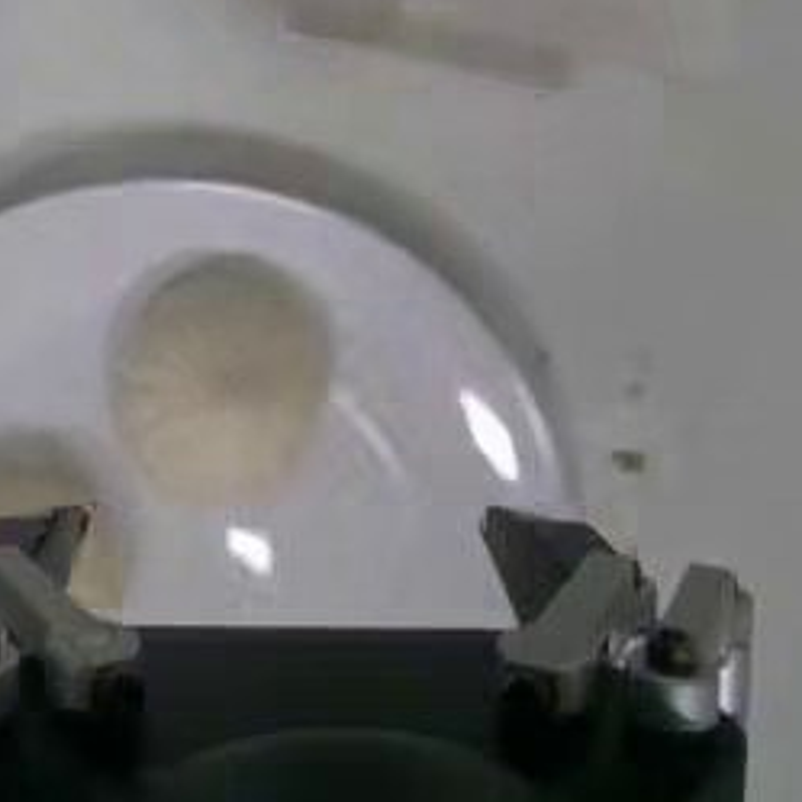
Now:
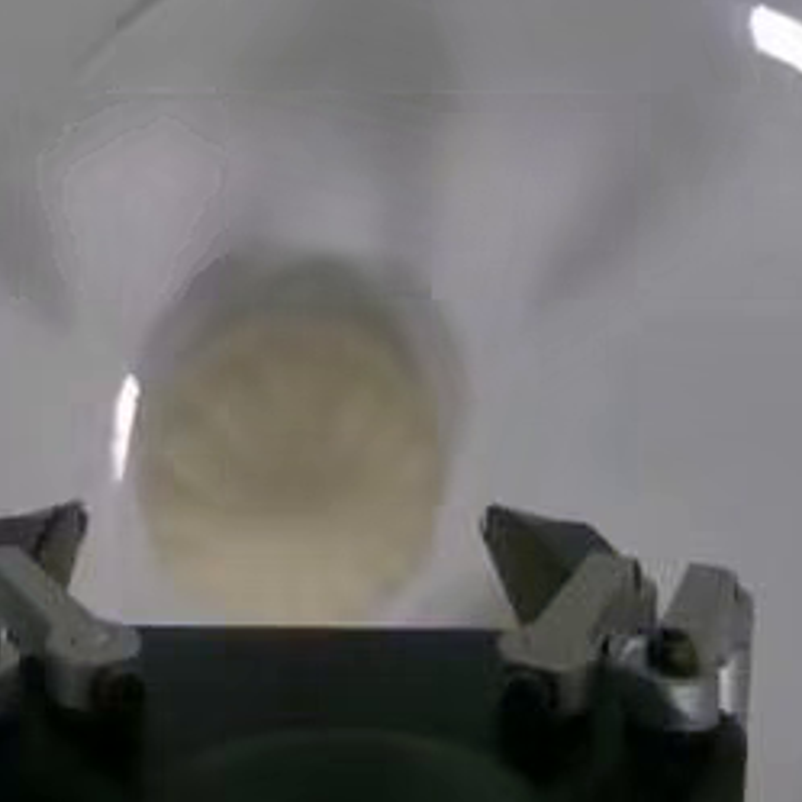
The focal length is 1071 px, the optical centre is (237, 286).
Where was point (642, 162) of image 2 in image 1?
[265, 360]
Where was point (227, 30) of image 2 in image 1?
out of view
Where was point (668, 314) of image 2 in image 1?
[286, 466]
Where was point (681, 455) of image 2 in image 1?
[298, 566]
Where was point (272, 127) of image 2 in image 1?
out of view
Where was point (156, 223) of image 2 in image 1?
out of view
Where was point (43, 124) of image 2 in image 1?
out of view
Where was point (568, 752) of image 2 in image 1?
on the gripper
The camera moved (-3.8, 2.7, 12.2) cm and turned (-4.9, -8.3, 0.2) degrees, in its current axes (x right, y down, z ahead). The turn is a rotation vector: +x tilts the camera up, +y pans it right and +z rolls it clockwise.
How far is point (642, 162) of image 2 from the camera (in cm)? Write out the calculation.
Match in image 1: (265, 360)
Lens distortion: small
Corrected for the turn = (265, 360) rotated by (4.9, 8.3, -0.2) degrees = (422, 268)
Parallax in x = 422 − 642 = -220 px
Pixels from centre = 422 − 237 = 185 px
Depth = (focal length × move right − pixels from centre × move ahead) / parallax = (1071 × (-3.8) − 185 × 12.2) / (-220) = (-4069.8 − 2257) / (-220) = -6326.8 / (-220) = 28.8 cm
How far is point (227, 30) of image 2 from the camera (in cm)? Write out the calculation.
Match in image 1: out of view, so can't triangulate
Estimated depth ≈ 26.5 cm
